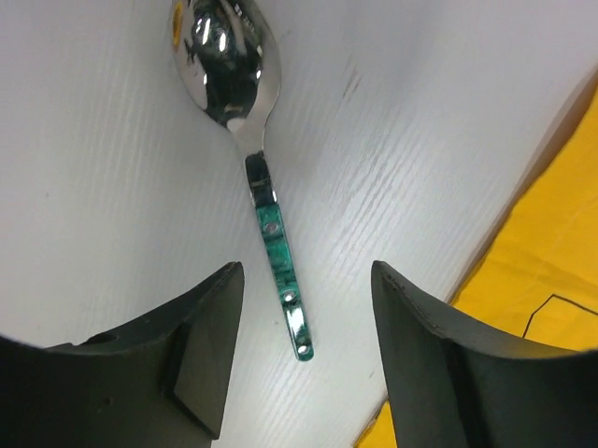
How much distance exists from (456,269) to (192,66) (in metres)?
0.182

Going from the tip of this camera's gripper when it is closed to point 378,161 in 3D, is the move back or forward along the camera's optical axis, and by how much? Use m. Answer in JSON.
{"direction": "forward", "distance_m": 0.036}

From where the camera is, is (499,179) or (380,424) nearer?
(499,179)

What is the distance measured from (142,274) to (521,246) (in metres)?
0.221

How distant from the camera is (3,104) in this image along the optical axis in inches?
6.08

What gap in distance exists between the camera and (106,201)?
17.9cm

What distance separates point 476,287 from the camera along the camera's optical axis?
228 millimetres

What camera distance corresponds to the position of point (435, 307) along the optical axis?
3.77 inches

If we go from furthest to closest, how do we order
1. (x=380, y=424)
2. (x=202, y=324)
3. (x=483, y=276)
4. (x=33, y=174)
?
(x=380, y=424) > (x=483, y=276) > (x=33, y=174) > (x=202, y=324)

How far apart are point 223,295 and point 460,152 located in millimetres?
141

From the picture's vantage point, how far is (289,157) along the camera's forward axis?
0.179 m

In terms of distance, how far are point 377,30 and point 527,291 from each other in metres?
0.187

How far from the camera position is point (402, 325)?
0.325ft

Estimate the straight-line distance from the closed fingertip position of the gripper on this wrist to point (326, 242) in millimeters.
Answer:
56

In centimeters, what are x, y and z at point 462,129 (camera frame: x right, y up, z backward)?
(8.0, 4.8, -18.2)

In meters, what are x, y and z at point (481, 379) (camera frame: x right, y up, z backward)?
(0.027, -0.023, -0.054)

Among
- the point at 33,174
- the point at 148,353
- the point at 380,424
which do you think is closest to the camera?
the point at 148,353

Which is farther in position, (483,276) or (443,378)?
(483,276)

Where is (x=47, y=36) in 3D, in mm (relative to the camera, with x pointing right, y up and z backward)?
(-103, 76, -145)

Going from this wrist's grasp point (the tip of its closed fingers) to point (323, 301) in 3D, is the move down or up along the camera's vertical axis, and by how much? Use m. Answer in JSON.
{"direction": "down", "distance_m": 0.028}

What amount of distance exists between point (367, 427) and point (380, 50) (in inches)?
10.47

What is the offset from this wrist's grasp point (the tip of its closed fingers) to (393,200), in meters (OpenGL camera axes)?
(0.047, 0.032, -0.047)

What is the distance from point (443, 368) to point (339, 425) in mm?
244

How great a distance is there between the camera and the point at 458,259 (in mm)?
219

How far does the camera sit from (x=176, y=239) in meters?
0.192

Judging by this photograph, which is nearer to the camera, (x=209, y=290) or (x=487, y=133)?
(x=209, y=290)

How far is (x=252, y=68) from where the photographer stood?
0.479ft
